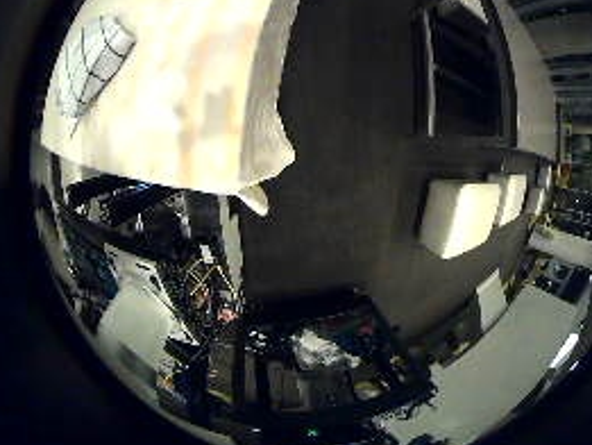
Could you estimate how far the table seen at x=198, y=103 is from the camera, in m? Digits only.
0.177

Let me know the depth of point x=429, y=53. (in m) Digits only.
0.465

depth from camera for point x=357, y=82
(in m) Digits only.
0.661

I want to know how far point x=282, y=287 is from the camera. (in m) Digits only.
1.109

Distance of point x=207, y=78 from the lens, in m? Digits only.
0.164

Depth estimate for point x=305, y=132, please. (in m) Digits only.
0.760

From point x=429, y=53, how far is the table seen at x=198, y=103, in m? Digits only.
1.296

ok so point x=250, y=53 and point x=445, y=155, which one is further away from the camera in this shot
point x=445, y=155

